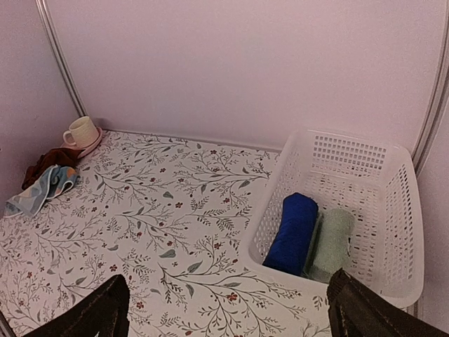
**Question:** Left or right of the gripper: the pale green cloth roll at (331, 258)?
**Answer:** right

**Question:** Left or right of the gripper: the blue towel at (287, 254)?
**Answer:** right

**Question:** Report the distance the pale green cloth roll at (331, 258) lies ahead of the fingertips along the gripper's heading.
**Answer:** 16.3 centimetres

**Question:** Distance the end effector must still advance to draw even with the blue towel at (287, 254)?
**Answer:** 17.1 centimetres

